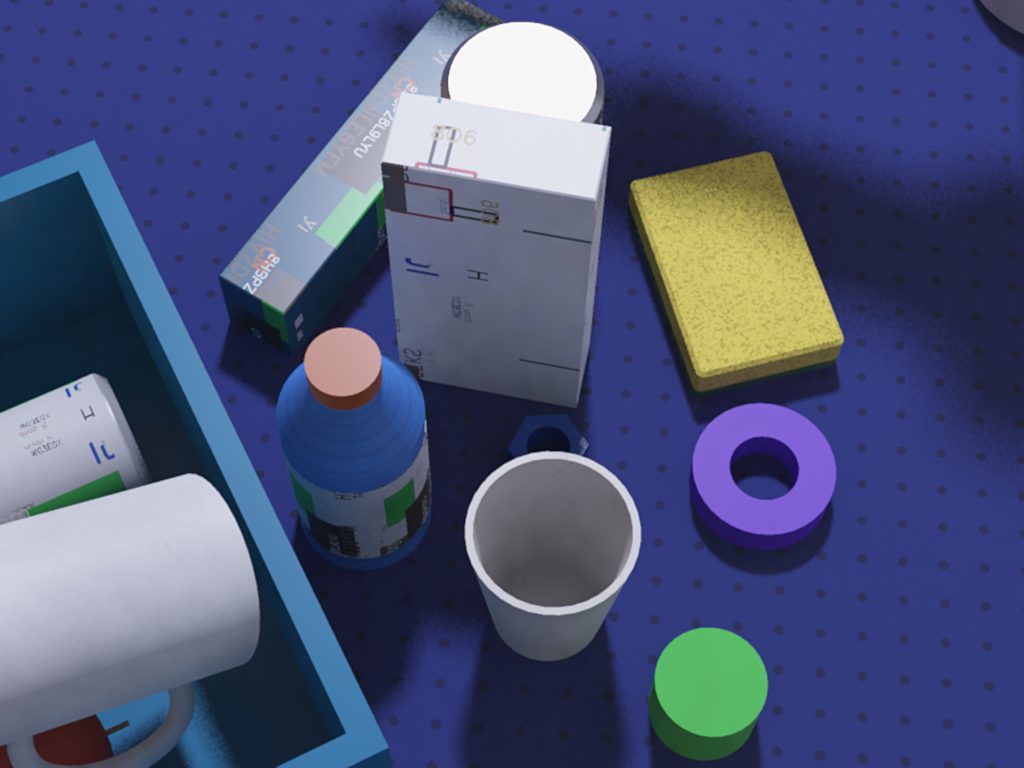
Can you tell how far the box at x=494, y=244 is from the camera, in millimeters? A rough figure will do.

766 mm

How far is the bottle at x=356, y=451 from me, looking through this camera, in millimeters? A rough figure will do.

750 mm

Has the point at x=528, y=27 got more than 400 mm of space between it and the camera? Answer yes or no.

yes

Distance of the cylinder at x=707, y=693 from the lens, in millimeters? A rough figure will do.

787 mm

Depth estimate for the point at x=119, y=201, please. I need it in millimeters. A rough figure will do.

796 mm

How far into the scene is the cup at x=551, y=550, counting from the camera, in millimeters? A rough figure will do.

842 mm

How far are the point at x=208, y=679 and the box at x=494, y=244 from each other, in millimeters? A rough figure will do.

233 mm

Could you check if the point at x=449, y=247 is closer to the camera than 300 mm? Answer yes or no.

no

